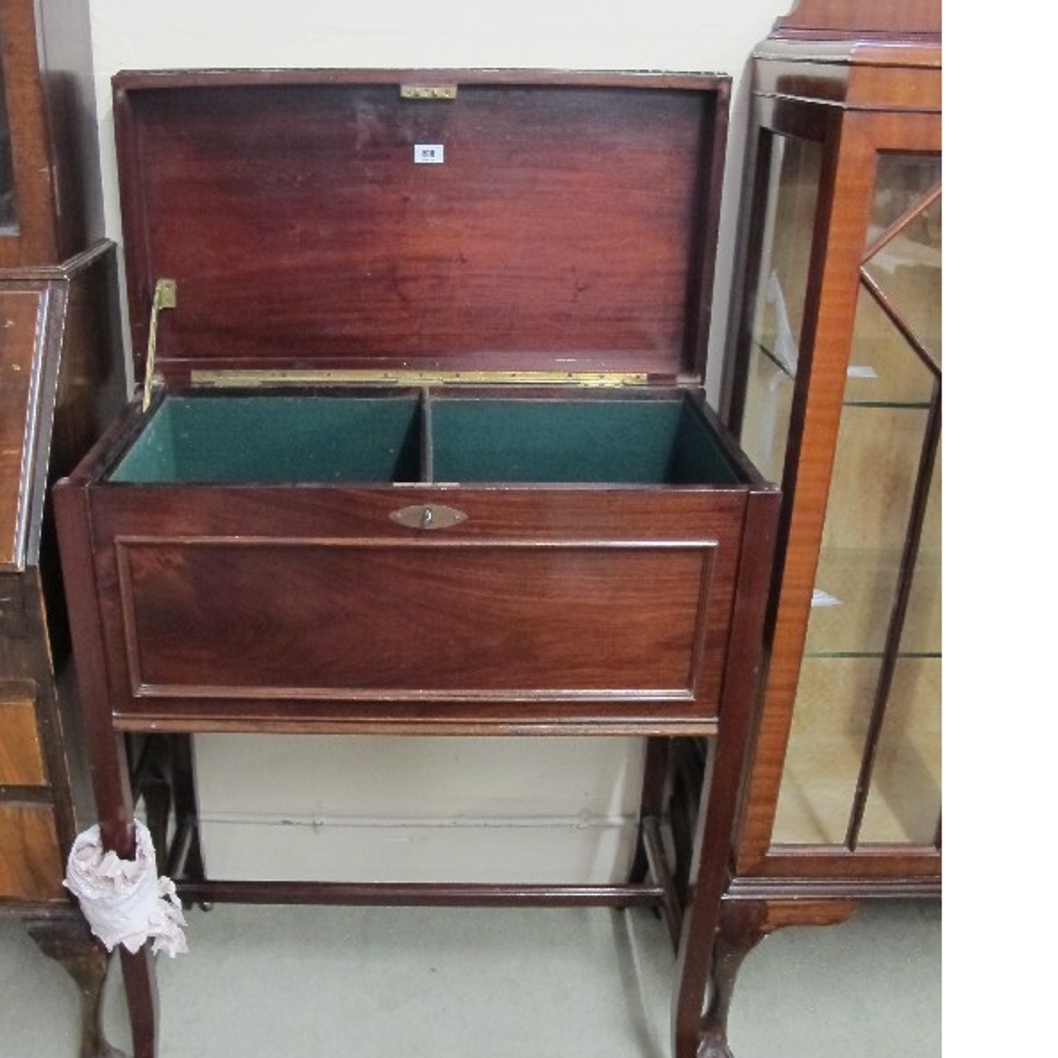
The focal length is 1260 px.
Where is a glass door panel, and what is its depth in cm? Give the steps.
Position in the image: (880, 551)
Endpoints: (858, 842), (912, 156)
Size in the image = √((912 - 858)² + (842 - 156)²) = 688 px
Physical size ≈ 72.1 cm
Distance = focal length × physical size / size in the image = 1260 × 72.1 / 688 = 132.0 cm
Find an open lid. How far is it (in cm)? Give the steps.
Position in the image: (420, 220)
Endpoints: (124, 220), (717, 226)
Size in the image = √((717 - 124)² + (226 - 220)²) = 593 px
Physical size ≈ 67.9 cm
Distance = focal length × physical size / size in the image = 1260 × 67.9 / 593 = 144.3 cm
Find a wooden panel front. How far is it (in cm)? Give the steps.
Position in the image: (419, 603)
Endpoints: (106, 603), (726, 603)
Size in the image = 726 - 106 = 620 px
Physical size ≈ 59.9 cm
Distance = focal length × physical size / size in the image = 1260 × 59.9 / 620 = 121.7 cm
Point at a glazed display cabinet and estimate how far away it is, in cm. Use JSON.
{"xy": [844, 460], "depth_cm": 125.6}
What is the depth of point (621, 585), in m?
1.204
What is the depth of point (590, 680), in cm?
124.8
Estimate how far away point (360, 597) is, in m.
1.208
